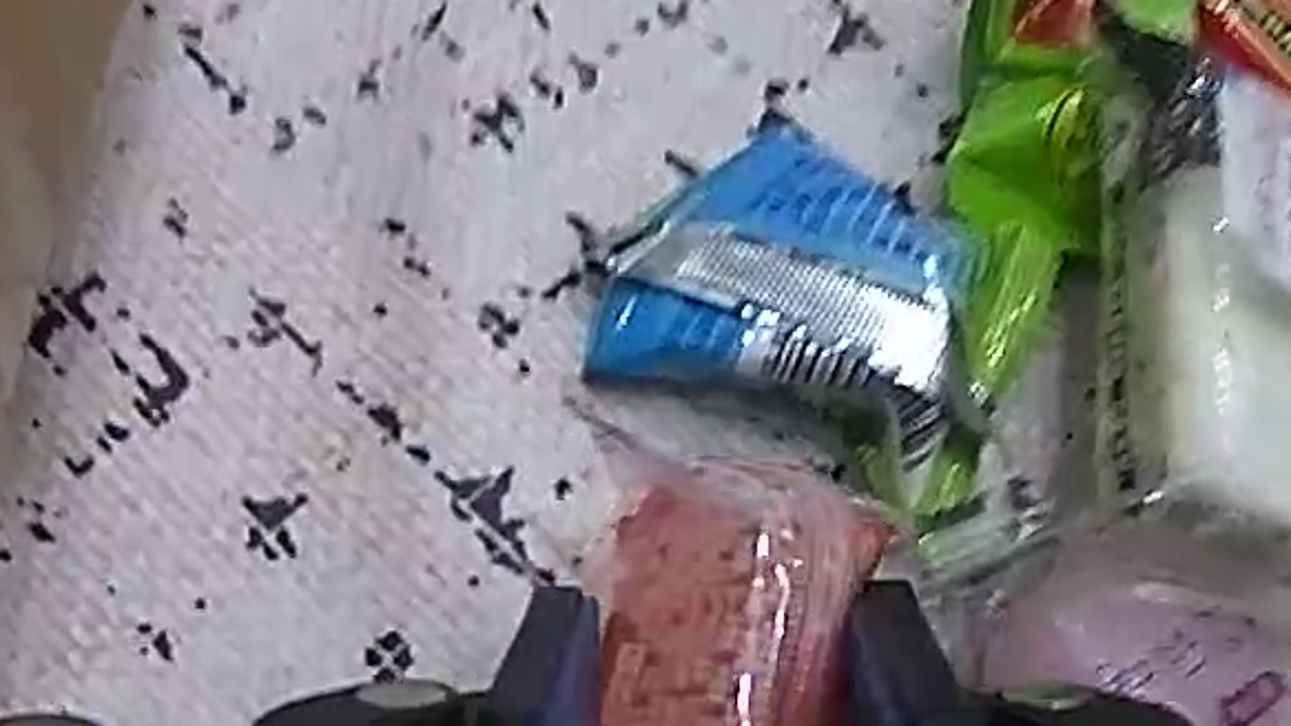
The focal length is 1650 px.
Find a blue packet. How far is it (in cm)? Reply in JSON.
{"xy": [798, 277], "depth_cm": 20.3}
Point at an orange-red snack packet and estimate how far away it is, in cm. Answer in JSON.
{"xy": [1276, 27], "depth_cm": 25.5}
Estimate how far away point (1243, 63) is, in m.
0.25
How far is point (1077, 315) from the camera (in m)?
0.23
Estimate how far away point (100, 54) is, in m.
0.18
